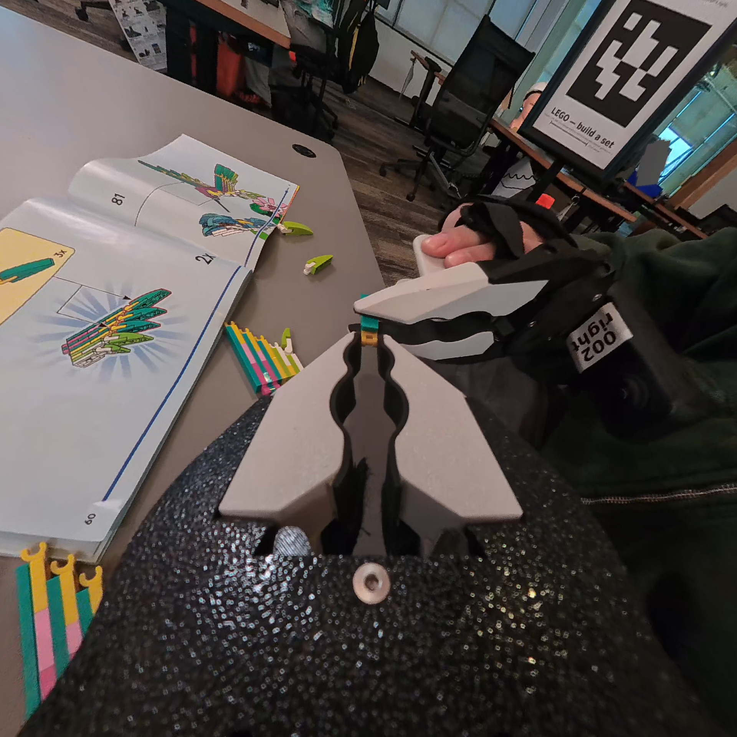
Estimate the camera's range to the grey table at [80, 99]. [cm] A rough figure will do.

30 cm

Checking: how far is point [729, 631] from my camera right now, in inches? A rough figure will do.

6 in

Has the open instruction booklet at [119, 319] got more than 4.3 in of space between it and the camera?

yes

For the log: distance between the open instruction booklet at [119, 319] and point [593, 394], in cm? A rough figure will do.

28 cm

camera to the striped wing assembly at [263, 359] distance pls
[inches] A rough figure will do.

8 in

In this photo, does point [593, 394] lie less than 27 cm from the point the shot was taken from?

yes

